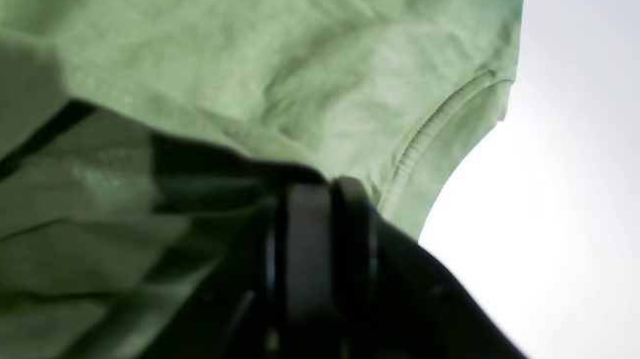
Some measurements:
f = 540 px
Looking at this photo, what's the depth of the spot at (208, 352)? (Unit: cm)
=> 7
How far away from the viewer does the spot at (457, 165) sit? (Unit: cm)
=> 28
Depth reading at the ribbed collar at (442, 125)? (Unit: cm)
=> 27
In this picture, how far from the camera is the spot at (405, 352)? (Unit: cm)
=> 8
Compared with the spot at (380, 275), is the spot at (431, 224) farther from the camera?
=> yes
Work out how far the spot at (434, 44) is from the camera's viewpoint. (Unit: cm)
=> 27
